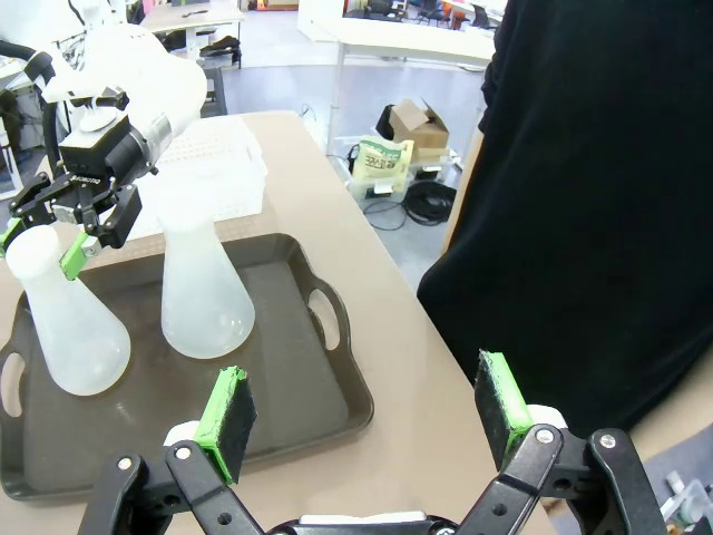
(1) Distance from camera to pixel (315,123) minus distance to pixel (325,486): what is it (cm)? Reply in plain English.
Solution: I'd say 252.4 cm.
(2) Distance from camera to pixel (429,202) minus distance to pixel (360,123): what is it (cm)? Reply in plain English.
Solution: I'd say -94.0 cm.
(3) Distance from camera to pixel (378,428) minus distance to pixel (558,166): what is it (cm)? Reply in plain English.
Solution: I'd say 7.3 cm.
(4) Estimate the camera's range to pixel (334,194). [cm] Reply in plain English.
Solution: The camera is 64.5 cm from pixel (334,194).
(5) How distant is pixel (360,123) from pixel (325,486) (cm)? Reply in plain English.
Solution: Roughly 306.1 cm in a straight line.
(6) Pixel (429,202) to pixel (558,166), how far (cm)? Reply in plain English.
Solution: They're about 184.1 cm apart.
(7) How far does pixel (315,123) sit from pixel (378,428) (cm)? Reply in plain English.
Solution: About 281.3 cm.
